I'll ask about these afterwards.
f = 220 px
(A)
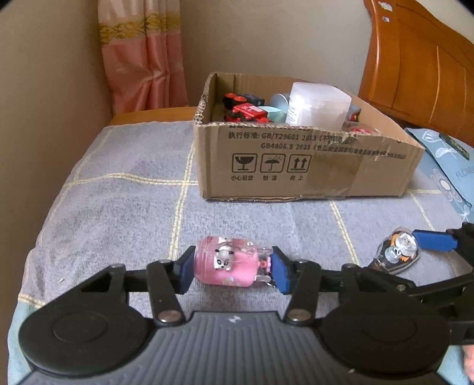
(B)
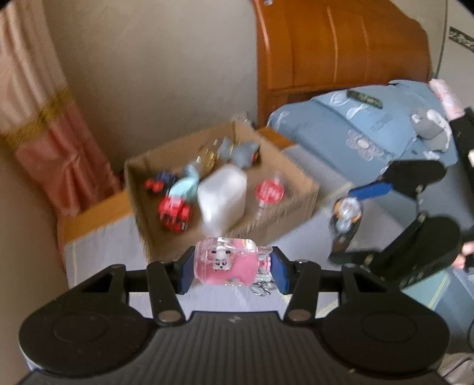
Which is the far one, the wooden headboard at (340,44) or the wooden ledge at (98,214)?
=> the wooden headboard
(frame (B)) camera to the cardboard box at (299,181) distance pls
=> around 33.7cm
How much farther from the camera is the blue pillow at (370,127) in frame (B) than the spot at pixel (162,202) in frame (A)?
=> 46.4cm
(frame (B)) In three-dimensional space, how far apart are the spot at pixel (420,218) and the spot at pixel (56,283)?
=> around 78.8cm
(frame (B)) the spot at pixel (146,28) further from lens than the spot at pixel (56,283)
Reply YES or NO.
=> YES
